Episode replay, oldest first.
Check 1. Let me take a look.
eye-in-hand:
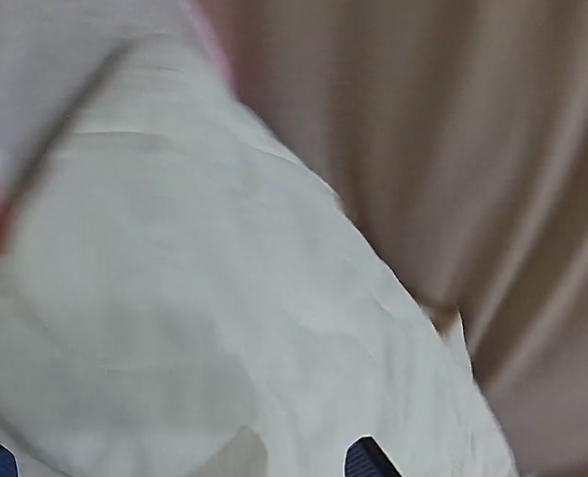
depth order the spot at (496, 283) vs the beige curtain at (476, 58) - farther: the spot at (496, 283)
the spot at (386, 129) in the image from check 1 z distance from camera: 358 millimetres
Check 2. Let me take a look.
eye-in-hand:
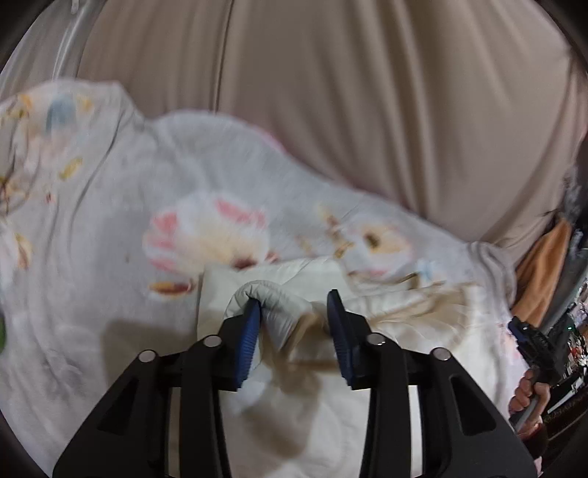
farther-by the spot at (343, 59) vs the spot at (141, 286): 110 millimetres
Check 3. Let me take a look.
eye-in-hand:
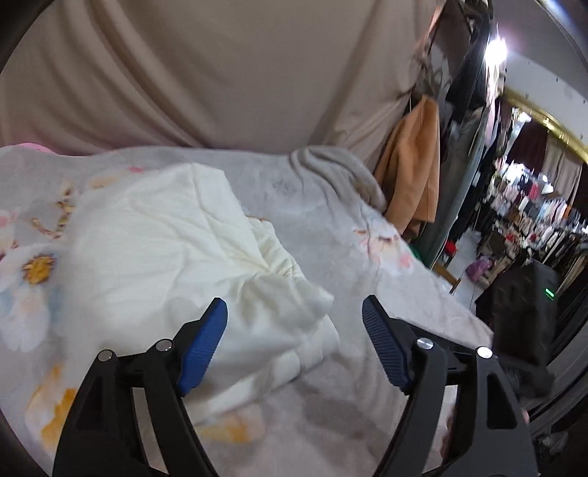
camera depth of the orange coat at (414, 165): 702 millimetres
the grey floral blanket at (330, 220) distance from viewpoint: 569 millimetres
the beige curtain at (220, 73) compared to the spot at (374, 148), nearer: the beige curtain at (220, 73)
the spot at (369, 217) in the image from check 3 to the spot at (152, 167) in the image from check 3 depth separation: 255 millimetres
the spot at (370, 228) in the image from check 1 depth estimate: 422 millimetres
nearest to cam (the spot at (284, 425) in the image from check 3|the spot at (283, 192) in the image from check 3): the spot at (284, 425) in the image from check 3
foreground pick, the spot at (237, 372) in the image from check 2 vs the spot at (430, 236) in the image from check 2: the spot at (237, 372) in the image from check 2
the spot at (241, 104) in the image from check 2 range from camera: 427 millimetres
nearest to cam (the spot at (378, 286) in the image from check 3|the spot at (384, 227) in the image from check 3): the spot at (378, 286) in the image from check 3
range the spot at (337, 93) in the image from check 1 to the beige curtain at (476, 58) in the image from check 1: 112 millimetres
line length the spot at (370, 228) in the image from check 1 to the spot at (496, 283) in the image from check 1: 141 millimetres
